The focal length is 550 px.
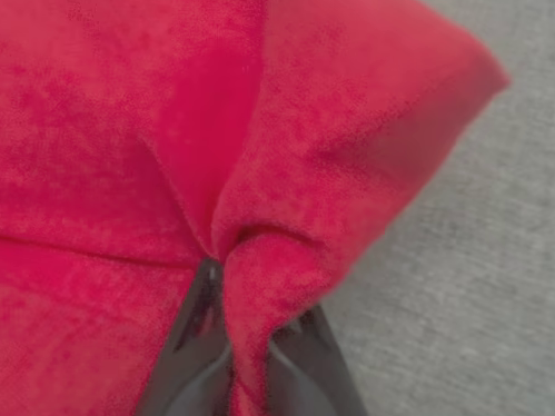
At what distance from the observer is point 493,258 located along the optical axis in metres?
0.100

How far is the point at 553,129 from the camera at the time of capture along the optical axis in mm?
115

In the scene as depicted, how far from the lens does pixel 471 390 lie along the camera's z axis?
0.089 metres

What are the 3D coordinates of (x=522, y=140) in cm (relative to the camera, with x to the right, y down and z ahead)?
(4.9, -1.4, 11.3)

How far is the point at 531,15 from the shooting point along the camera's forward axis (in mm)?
133

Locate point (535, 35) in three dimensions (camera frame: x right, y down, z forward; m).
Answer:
(0.059, -0.040, 0.129)

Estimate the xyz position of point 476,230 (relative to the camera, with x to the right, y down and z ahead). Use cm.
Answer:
(3.6, 0.4, 10.3)

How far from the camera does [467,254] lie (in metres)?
0.101

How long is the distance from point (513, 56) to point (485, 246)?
0.164 feet

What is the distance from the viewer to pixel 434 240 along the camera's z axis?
102mm

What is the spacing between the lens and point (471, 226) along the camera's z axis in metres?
0.104

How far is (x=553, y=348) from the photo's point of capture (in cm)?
9.1

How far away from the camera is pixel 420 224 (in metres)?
0.104
